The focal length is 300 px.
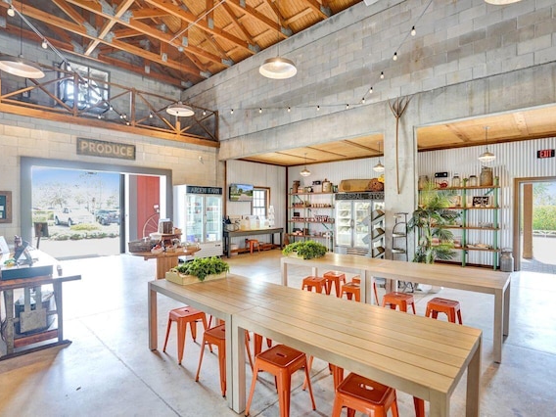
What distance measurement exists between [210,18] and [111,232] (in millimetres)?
7422

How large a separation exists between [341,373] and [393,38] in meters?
5.35

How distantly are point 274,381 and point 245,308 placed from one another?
87 cm

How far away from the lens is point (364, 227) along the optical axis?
8.90m

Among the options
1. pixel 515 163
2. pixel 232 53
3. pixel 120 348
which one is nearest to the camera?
pixel 120 348

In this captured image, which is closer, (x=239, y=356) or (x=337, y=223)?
(x=239, y=356)

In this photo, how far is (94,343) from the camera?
133 inches

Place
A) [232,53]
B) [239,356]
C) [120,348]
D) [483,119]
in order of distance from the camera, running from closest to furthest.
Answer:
[239,356] < [120,348] < [483,119] < [232,53]

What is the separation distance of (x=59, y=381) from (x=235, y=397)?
65.3 inches

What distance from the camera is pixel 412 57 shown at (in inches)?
194

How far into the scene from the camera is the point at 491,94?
13.8 feet

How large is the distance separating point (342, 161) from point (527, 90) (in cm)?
628

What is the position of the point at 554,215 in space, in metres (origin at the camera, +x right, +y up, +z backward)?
(7.97, -0.21, -8.23)

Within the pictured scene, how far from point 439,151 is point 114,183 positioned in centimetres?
1025

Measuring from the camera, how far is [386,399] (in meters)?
1.53

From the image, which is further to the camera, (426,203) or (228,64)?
(228,64)

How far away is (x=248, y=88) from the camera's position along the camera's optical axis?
25.8 ft

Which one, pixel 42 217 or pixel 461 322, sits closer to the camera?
pixel 461 322

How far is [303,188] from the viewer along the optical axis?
10.9m

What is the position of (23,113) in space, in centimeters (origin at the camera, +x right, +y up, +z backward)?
(-495, 187, -605)

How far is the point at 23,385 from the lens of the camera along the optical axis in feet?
8.59

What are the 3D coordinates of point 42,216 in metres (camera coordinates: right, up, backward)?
(-6.93, -0.25, -9.10)

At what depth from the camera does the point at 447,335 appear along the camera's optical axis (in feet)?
5.65
